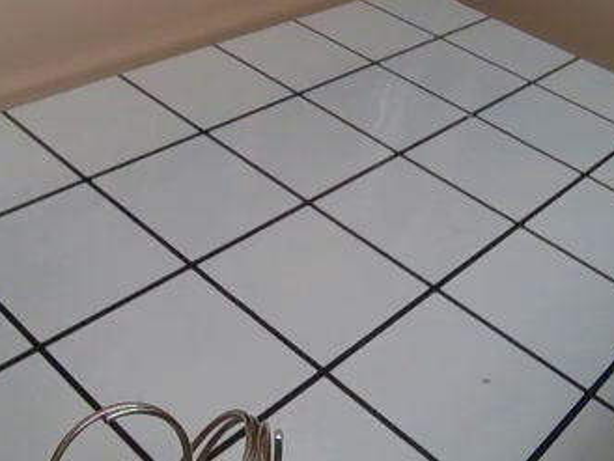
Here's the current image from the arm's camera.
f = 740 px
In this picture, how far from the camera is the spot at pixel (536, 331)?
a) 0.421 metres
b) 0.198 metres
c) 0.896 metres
a
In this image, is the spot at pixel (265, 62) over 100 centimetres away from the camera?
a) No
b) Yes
a
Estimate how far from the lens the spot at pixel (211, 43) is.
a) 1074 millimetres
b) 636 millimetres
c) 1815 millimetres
b
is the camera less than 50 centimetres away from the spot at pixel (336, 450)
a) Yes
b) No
a
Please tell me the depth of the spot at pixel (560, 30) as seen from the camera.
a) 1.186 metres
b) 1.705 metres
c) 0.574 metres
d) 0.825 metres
d
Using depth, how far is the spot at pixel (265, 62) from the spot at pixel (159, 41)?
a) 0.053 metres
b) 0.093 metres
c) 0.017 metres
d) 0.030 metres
b
